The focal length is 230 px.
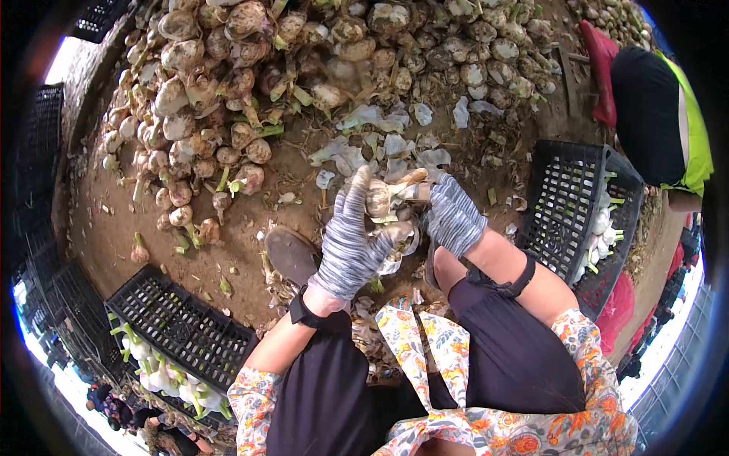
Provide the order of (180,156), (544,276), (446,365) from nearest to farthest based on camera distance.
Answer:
1. (446,365)
2. (544,276)
3. (180,156)

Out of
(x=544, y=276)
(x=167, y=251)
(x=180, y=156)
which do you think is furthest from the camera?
(x=167, y=251)

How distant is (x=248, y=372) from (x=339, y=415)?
0.158m

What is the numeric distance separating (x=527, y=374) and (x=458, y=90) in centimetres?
49.8

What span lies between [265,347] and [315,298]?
0.360 ft

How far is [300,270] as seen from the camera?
45.4 centimetres

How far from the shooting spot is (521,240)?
0.510 metres

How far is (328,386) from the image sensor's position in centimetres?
22.8

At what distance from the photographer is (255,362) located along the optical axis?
26.8 cm

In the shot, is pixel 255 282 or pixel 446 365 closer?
pixel 446 365

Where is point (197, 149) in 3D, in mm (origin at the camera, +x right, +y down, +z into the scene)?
(-279, -137, 301)

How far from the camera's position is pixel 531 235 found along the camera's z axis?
483 mm

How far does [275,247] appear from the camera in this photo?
445 mm

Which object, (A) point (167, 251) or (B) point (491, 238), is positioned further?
(A) point (167, 251)

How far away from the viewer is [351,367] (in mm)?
275

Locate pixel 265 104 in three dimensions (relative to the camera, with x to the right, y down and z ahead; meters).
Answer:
(-0.174, -0.226, 0.343)

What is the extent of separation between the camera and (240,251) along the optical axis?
0.485 meters

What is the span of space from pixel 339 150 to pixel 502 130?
1.194 ft

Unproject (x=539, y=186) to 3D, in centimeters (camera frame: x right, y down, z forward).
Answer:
(43.3, -11.1, 44.8)

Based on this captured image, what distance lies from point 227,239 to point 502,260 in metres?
0.535

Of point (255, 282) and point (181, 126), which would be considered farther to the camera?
point (255, 282)

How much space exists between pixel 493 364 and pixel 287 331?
264mm

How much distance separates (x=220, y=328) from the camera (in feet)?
1.639
